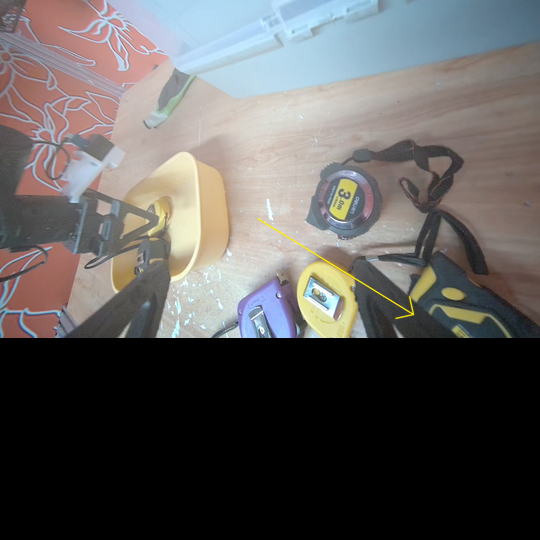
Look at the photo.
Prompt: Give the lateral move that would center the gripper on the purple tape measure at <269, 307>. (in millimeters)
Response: 4 right

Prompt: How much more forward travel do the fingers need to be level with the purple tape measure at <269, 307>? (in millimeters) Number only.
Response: 51

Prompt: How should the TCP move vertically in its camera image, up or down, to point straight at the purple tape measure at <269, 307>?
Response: down

